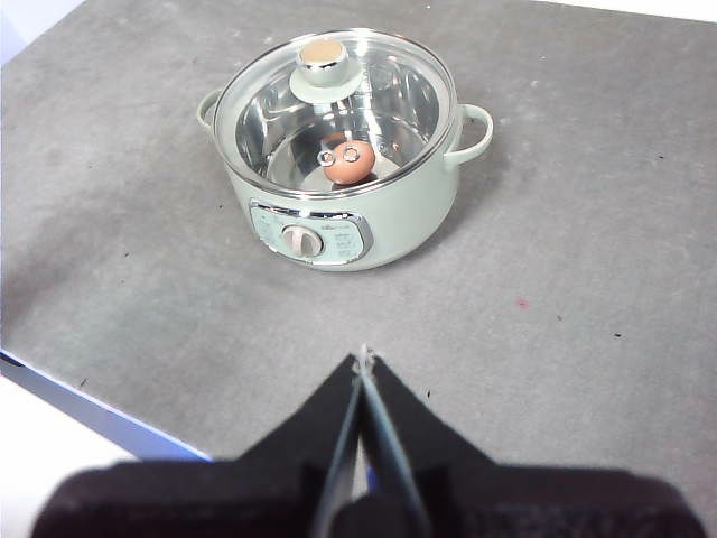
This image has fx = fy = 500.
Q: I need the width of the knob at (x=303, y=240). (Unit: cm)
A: 4.1 centimeters, roughly.
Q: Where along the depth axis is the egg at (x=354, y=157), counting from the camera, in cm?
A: Close to 53.1 centimeters.
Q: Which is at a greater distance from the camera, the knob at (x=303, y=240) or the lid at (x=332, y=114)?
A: I think the lid.
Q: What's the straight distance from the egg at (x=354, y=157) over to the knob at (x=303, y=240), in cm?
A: Estimated: 12.0 centimeters.
